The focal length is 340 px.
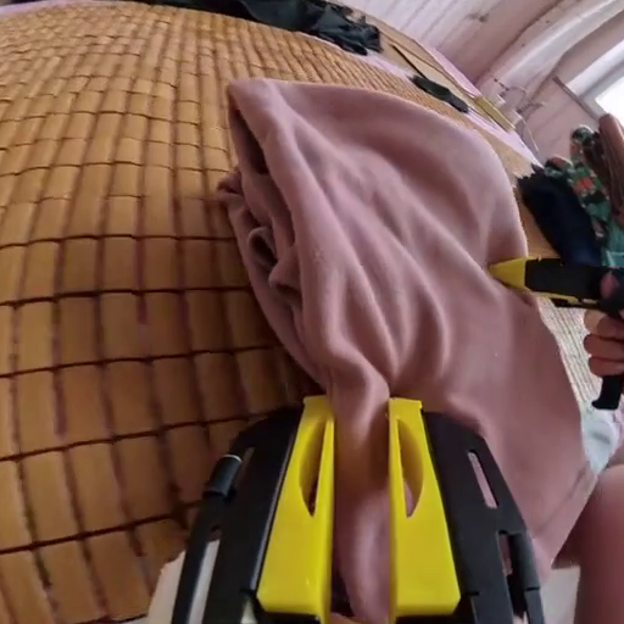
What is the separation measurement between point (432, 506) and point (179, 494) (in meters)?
0.126

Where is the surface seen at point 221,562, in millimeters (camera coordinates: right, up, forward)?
(-22, -51, 59)

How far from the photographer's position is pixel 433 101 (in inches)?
33.53

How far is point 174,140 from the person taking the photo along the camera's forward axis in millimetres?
279

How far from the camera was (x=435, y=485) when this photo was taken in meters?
0.074

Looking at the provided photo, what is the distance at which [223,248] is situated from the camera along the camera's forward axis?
9.23 inches

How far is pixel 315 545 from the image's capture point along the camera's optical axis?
6.2 cm

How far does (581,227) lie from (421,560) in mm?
893

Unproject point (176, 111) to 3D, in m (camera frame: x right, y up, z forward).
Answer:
(-0.134, 0.197, 0.300)

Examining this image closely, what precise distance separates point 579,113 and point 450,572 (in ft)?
8.177

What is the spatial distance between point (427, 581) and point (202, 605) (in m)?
0.048

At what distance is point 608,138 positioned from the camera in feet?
1.828

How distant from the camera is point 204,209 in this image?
0.248 metres

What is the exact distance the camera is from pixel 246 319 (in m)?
0.212

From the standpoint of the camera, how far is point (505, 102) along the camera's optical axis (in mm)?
1257

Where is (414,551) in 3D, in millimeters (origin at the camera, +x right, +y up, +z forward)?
(21, -50, 58)

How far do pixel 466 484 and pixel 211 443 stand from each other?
5.15 inches
